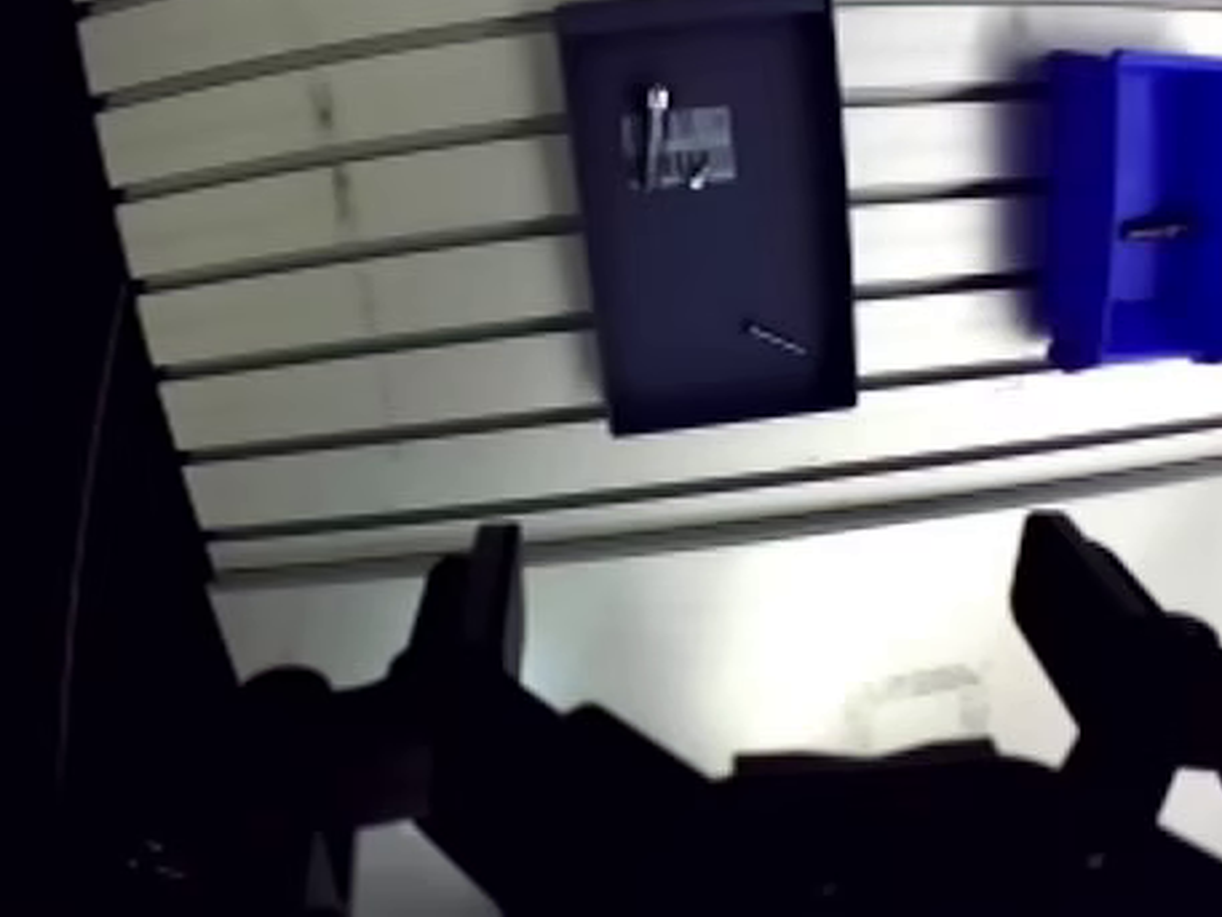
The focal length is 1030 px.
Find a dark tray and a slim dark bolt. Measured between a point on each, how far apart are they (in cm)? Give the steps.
Dark tray: at (709, 233), depth ≈ 49.1 cm
Slim dark bolt: at (776, 340), depth ≈ 50.9 cm
Gap across the image ≈ 6.2 cm
Depth gap = 50.9 - 49.1 = 1.8 cm
Total distance = √(gap across the image² + depth gap²) = √(6.2² + 1.8²) = 6.5 cm
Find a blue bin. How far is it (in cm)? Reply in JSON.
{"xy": [1081, 177], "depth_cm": 44.6}
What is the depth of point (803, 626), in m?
0.576
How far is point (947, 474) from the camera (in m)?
0.552
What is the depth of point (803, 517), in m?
0.560
